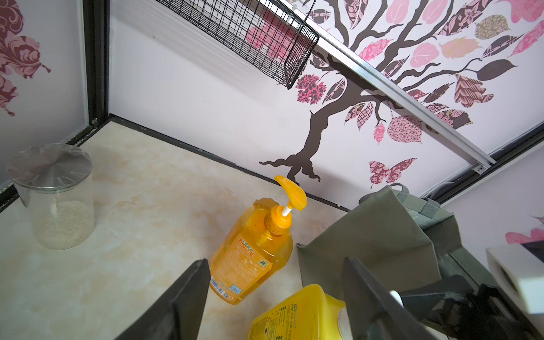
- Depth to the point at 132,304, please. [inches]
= 11.6
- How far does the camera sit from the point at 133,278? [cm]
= 31.5
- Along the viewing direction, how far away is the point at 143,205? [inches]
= 15.5
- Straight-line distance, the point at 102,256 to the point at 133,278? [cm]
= 6.1
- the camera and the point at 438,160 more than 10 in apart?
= yes
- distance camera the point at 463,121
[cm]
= 60.6
